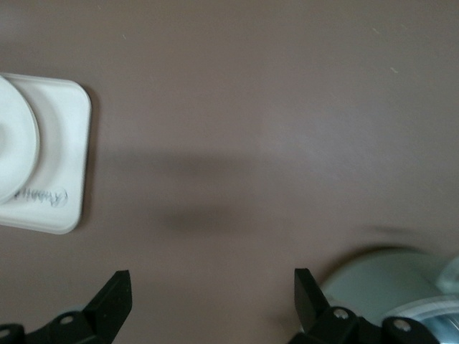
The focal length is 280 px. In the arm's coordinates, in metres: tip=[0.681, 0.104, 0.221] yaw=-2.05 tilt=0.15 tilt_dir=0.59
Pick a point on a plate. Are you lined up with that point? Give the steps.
Plate: at (19, 137)
Going straight down, the gripper lands at: (242, 208)
Error right in the picture ≈ -0.336 m
Error up in the picture ≈ 0.106 m
Picture right, in the arm's axes = (cos(yaw), sin(yaw)) = (cos(-2.05), sin(-2.05)) = (-0.461, -0.887)
Picture up, in the arm's axes = (-sin(yaw), cos(yaw)) = (0.887, -0.461)
Move = error right × picture right + error up × picture up = -0.336 × (-0.461, -0.887) + 0.106 × (0.887, -0.461) = (0.249, 0.249) m
New position = tip + move = (0.681, 0.104) + (0.249, 0.249) = (0.930, 0.353) m
Length of the move = √(0.249² + 0.249²) = 0.352 m
Lined up (within 0.02 m)? 0.352 ≥ 0.02, so no
